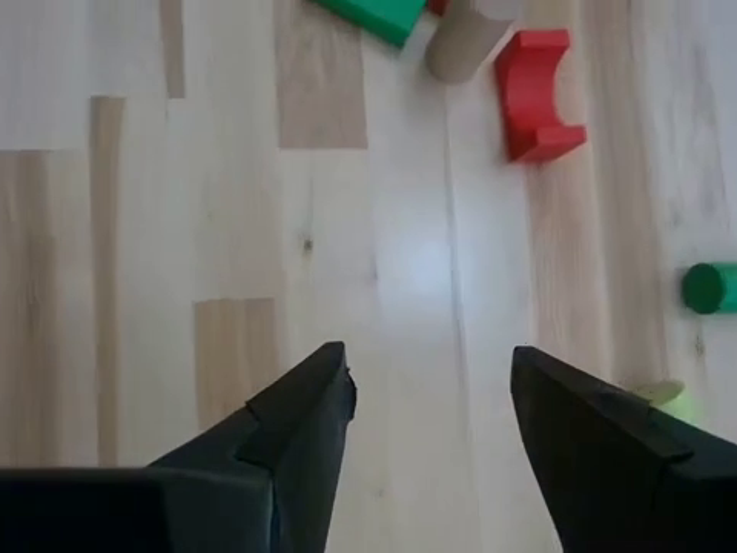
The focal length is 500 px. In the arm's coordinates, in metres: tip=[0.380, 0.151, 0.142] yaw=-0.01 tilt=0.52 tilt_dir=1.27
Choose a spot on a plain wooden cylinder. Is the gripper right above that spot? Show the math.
Plain wooden cylinder: pixel (476, 22)
Where the gripper would land: (361, 354)
Error right in the picture ≈ 0.044 m
Error up in the picture ≈ 0.145 m
Picture right, in the arm's axes = (cos(yaw), sin(yaw)) = (cos(-0.01), sin(-0.01)) = (1.000, -0.010)
Picture up, in the arm's axes = (-sin(yaw), cos(yaw)) = (0.010, 1.000)
Move = error right × picture right + error up × picture up = 0.044 × (1.000, -0.010) + 0.145 × (0.010, 1.000) = (0.045, 0.145) m
Goal = tip + move = (0.380, 0.151) + (0.045, 0.145) = (0.425, 0.296) m
Distance to move = √(0.045² + 0.145²) = 0.152 m
Lined up (within 0.02 m)? 0.152 ≥ 0.02, so no
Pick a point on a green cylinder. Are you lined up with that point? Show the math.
Green cylinder: pixel (725, 286)
Where the gripper would land: (361, 354)
Error right in the picture ≈ 0.193 m
Error up in the picture ≈ 0.035 m
Picture right, in the arm's axes = (cos(yaw), sin(yaw)) = (cos(-0.01), sin(-0.01)) = (1.000, -0.010)
Picture up, in the arm's axes = (-sin(yaw), cos(yaw)) = (0.010, 1.000)
Move = error right × picture right + error up × picture up = 0.193 × (1.000, -0.010) + 0.035 × (0.010, 1.000) = (0.193, 0.033) m
Goal = tip + move = (0.380, 0.151) + (0.193, 0.033) = (0.573, 0.184) m
Distance to move = √(0.193² + 0.033²) = 0.196 m
Lined up (within 0.02 m)? 0.196 ≥ 0.02, so no
